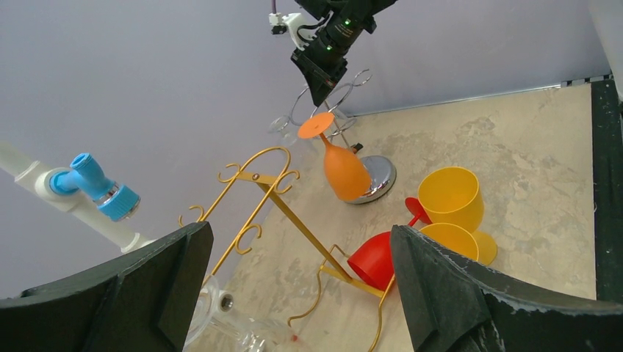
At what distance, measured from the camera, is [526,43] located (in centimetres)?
68.8

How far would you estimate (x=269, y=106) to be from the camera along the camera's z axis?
0.91 meters

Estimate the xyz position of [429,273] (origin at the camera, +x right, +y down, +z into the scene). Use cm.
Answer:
(3.6, 3.0, 9.9)

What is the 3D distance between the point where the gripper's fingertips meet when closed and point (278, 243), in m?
0.66

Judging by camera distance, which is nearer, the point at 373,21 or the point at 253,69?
the point at 373,21

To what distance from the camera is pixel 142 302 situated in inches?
3.51

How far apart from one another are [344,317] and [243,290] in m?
0.28

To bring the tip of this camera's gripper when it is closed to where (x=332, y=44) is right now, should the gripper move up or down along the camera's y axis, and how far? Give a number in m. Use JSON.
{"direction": "up", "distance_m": 0.254}

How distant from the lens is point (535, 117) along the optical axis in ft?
2.15

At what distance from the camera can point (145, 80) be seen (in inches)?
25.75

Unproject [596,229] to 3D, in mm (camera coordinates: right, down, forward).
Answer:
(416, 76, 463)

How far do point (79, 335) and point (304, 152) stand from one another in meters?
0.95

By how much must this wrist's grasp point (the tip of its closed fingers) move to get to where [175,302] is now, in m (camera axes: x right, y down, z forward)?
(-0.042, 0.019, -0.038)

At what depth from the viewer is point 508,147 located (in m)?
0.64

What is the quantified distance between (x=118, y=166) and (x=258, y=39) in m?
0.50

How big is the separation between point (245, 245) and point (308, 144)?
37.8 centimetres

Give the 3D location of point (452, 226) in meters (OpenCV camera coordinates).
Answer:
(0.173, 0.061, 0.398)

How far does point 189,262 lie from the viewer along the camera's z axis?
0.12m

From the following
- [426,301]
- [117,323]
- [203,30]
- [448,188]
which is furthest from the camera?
[203,30]

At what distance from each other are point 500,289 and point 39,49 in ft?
2.39

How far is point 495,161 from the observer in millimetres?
631

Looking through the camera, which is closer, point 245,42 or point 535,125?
point 535,125

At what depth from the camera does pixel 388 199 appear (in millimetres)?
707

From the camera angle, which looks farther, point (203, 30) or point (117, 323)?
point (203, 30)

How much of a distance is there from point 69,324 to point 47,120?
0.64 m

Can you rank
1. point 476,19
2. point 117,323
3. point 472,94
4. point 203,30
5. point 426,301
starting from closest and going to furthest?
point 117,323, point 426,301, point 476,19, point 203,30, point 472,94

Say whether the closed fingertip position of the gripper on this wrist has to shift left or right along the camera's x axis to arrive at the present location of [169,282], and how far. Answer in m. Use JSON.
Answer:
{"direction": "left", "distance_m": 0.042}
